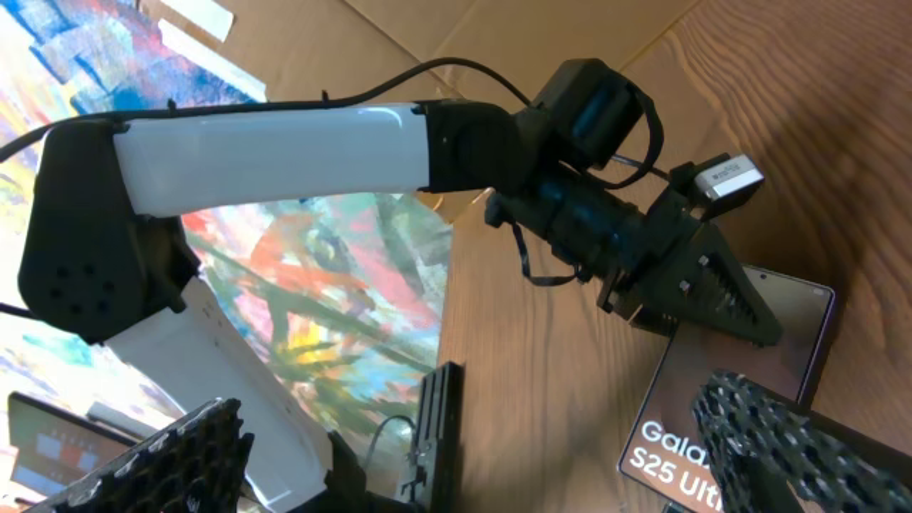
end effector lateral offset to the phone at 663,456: Right 5.1in.
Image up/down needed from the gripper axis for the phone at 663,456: Down.
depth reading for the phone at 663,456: 11.1in.
